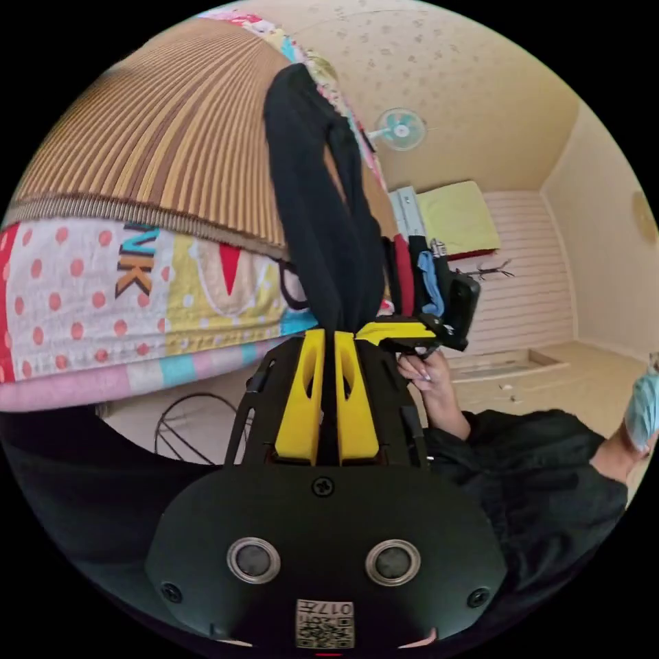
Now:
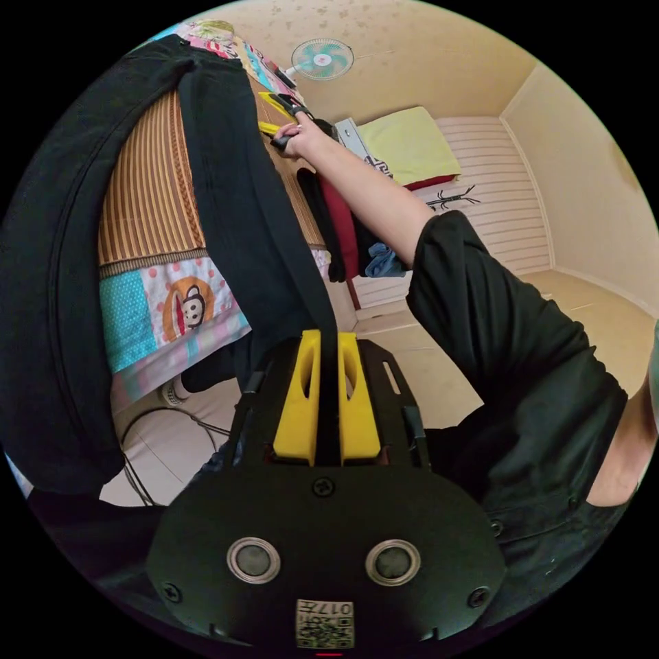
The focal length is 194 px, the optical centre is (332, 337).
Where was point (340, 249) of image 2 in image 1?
[401, 307]
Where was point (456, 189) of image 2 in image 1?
[494, 262]
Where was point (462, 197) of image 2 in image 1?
[498, 270]
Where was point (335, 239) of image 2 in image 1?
[400, 299]
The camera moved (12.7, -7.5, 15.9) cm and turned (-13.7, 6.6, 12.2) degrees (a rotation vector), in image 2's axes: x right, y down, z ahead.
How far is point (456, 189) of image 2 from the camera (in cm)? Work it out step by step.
Match in image 1: (494, 262)
Lens distortion: too large to triangulate
Estimated depth ≈ 151.5 cm
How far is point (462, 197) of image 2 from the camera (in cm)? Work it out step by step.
Match in image 1: (498, 270)
Lens distortion: too large to triangulate
Estimated depth ≈ 154.1 cm
